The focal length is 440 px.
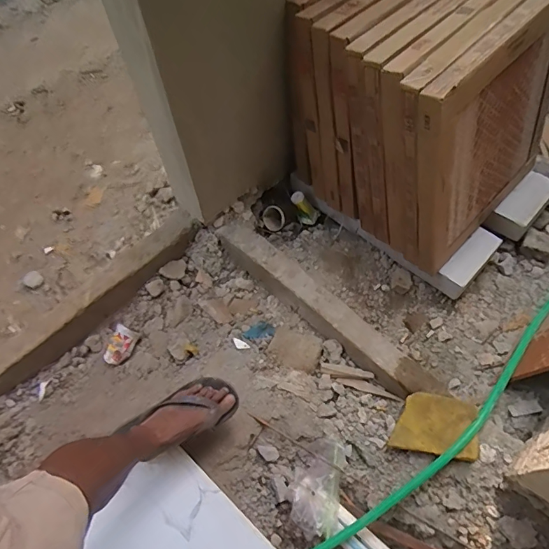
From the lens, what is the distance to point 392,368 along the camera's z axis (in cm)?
101.2

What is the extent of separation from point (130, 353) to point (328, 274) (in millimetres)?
562

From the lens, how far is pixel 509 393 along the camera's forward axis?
1002mm

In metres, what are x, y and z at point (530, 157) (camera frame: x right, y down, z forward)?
(0.694, -0.317, 1.194)

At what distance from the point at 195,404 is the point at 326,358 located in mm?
357

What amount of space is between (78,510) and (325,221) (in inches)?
39.89

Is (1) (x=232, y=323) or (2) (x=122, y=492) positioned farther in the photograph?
(1) (x=232, y=323)

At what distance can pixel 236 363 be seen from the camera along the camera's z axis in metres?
1.108

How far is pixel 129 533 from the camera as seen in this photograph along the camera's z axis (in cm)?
88.4

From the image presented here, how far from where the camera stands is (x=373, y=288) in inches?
47.51

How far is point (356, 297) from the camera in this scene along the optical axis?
3.896ft

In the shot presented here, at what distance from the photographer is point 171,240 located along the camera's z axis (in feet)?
3.878

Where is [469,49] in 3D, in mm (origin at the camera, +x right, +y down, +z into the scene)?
(359, -414, 812)

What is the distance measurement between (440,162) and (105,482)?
31.55 inches

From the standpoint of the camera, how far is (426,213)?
98.4cm

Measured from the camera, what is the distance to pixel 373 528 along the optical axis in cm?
98.9

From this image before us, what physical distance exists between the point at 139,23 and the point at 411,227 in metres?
0.706

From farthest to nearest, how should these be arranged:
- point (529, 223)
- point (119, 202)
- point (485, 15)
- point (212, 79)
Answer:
1. point (119, 202)
2. point (529, 223)
3. point (212, 79)
4. point (485, 15)

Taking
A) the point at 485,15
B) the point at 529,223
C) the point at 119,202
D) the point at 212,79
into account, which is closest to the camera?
the point at 485,15

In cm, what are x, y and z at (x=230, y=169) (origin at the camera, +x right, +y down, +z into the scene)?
(-12.1, -29.1, 121.8)

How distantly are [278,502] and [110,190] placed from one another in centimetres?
119.0

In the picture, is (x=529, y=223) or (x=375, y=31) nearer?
(x=375, y=31)

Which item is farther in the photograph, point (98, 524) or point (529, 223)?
point (529, 223)
